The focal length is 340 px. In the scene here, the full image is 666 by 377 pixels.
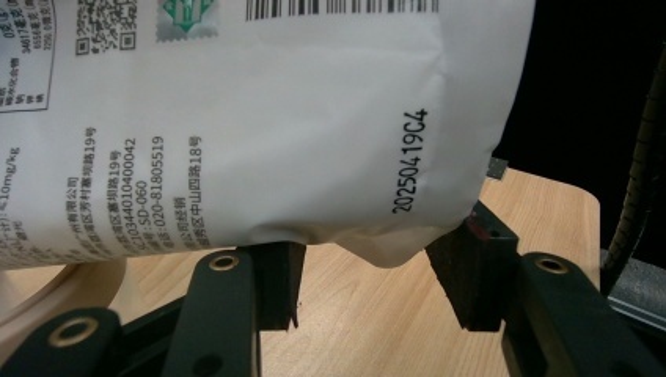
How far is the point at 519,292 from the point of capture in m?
0.069

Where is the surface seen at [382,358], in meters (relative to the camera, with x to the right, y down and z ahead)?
(0.025, 0.088, 0.176)

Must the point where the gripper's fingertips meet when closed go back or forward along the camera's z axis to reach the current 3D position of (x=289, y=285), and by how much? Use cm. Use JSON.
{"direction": "back", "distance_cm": 4.0}

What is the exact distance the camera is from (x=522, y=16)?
57mm

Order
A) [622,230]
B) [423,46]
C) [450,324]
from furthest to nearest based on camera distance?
1. [622,230]
2. [450,324]
3. [423,46]

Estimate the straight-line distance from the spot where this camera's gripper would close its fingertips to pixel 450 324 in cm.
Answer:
12.2

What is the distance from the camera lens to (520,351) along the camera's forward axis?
0.068 m

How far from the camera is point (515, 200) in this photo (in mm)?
305

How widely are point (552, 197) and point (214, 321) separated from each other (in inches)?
13.39

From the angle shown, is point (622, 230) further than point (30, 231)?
Yes

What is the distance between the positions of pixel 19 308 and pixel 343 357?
138 mm

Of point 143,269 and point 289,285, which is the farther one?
point 143,269

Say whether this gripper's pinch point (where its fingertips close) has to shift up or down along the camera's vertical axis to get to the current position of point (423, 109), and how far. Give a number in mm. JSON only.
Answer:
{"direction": "up", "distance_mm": 21}

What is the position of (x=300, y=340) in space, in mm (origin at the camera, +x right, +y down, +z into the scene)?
(-18, 82, 184)

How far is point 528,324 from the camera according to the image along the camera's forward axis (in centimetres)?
6.6

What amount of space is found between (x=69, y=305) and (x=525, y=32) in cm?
11.7

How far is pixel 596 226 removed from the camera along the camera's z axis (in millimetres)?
276

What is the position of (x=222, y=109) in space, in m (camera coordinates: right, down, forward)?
(-0.020, -0.015, 0.062)

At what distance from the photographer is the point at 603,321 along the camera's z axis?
5.4 cm

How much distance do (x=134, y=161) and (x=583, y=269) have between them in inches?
11.03

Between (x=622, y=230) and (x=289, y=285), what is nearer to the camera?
(x=289, y=285)

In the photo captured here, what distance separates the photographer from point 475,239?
0.238 ft

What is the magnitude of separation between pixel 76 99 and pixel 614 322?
0.102 metres

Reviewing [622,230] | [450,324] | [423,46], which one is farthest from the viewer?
[622,230]

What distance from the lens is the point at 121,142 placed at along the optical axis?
0.064 m

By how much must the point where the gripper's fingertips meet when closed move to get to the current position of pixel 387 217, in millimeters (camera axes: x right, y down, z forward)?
(1, -2, -45)

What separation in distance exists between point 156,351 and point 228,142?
4.0cm
